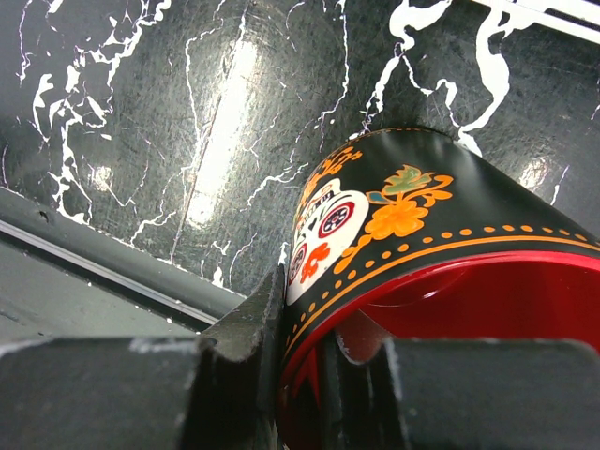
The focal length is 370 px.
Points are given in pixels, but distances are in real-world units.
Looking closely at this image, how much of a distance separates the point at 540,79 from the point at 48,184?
28.7 cm

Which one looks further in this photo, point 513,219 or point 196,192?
point 196,192

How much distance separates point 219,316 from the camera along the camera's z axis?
0.817 feet

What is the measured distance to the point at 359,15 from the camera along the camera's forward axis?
0.172 metres

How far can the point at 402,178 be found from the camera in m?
0.117

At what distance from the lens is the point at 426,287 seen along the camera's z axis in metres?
0.165

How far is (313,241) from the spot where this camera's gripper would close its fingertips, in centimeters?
3.7

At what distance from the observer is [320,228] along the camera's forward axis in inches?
4.66

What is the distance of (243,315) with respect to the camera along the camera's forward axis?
9.5 centimetres

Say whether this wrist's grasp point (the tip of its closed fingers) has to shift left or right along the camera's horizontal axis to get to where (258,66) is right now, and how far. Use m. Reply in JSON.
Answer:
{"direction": "left", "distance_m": 0.022}

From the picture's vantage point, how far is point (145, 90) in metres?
0.203

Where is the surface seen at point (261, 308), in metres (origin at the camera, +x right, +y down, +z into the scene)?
(-0.012, 0.022, 0.100)

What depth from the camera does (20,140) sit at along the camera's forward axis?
0.228 m

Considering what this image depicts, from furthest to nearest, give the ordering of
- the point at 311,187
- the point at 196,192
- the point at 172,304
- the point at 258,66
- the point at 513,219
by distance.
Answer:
1. the point at 172,304
2. the point at 196,192
3. the point at 258,66
4. the point at 311,187
5. the point at 513,219

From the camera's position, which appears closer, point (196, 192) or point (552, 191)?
point (552, 191)

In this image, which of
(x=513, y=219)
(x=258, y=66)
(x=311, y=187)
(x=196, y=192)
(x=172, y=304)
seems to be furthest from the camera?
(x=172, y=304)

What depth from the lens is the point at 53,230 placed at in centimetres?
25.0

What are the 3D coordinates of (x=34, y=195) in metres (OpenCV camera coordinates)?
(-0.179, -0.022, 0.240)

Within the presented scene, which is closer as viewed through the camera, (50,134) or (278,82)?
(278,82)

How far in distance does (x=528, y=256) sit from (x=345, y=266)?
0.129ft

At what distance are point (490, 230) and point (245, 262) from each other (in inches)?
6.65

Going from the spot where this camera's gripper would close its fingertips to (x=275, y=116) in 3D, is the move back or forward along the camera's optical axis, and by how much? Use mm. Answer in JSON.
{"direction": "forward", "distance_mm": 46}

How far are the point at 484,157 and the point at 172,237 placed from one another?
18.6 centimetres

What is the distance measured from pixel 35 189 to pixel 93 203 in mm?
43

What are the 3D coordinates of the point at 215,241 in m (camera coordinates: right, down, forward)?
(-0.055, 0.008, 0.228)

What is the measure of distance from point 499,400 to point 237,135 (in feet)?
0.630

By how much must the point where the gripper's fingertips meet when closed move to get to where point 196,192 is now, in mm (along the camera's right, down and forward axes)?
(-62, -41, 70)
